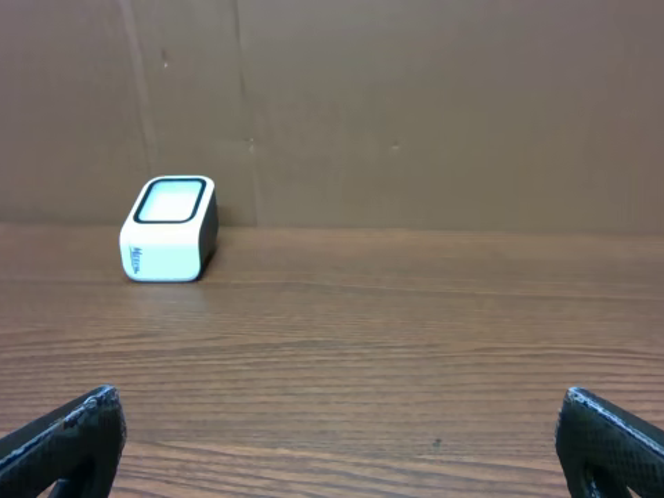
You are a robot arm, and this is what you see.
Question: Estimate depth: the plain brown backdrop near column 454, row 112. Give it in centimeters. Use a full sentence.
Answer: Relative to the camera, the plain brown backdrop near column 454, row 112 sits at a depth of 56.5cm.

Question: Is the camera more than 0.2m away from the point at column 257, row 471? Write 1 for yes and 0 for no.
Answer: 1

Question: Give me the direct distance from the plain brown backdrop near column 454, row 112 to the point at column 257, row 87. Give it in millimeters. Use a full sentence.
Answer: The segment joining the plain brown backdrop near column 454, row 112 and the point at column 257, row 87 has a length of 253mm.

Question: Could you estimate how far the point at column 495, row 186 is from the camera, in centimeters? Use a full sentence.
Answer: The distance from the camera to the point at column 495, row 186 is 59.8cm.

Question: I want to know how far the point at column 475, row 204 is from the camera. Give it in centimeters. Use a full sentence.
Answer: Measured from the camera, the point at column 475, row 204 is 61.2cm away.

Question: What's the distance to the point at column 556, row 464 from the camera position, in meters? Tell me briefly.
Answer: The point at column 556, row 464 sits 0.285m from the camera.

